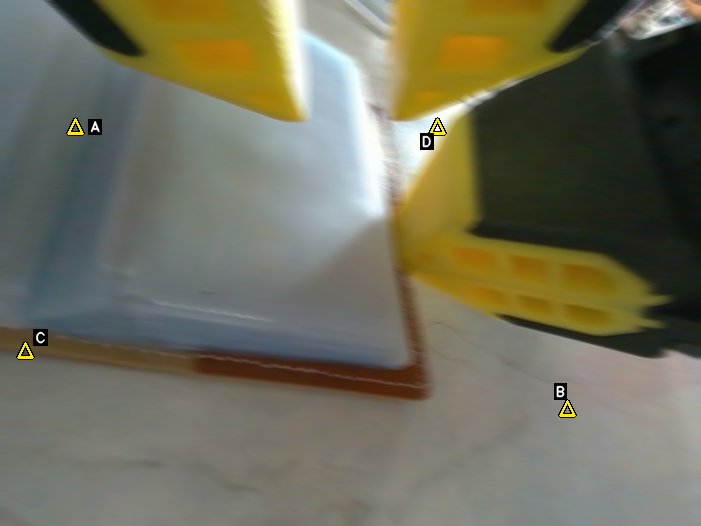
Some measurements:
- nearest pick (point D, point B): point B
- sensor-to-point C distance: 6.2cm
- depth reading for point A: 7.8cm
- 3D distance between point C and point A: 4.1cm
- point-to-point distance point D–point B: 12.8cm
